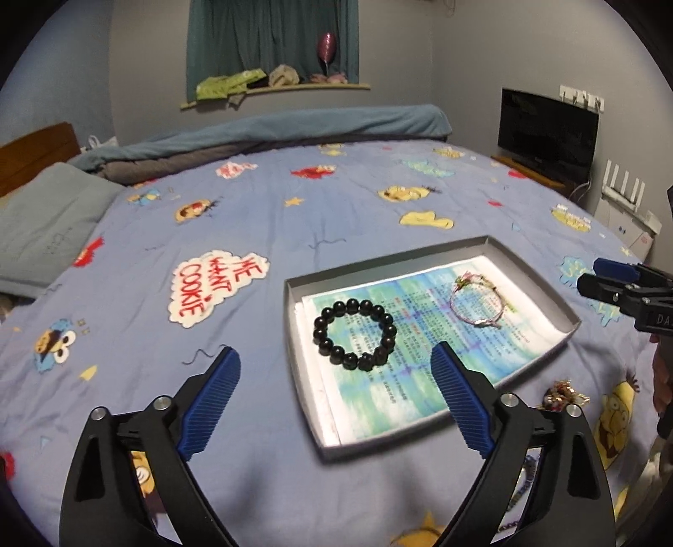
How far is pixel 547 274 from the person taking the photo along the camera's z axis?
0.999 ft

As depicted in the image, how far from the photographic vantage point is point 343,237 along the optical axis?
0.403 m

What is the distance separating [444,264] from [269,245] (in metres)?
0.265

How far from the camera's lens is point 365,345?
0.810 ft

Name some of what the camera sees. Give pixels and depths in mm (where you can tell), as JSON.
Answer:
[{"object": "blue cartoon-print cover", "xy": [219, 236], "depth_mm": 432}, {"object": "thin pink cord bracelet", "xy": [478, 303]}, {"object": "grey shallow tray", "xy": [534, 276], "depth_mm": 257}, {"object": "black TV", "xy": [547, 135]}, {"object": "black bead bracelet", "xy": [356, 335]}]

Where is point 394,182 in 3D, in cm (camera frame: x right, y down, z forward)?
(14.5, -23.8, 60.3)

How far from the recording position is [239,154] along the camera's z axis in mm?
923

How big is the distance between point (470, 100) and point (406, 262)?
2122mm

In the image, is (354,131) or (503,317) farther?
(354,131)

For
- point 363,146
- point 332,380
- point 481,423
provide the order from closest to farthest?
point 481,423
point 332,380
point 363,146

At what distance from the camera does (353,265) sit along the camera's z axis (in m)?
0.298

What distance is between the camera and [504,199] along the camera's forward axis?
0.527m

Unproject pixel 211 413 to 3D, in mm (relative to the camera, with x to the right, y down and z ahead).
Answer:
(-46, 49, 77)

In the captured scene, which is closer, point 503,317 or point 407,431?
point 407,431

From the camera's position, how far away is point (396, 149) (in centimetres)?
90.1

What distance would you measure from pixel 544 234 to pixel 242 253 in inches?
22.47

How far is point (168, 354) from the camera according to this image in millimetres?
236

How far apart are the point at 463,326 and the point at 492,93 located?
2045 mm
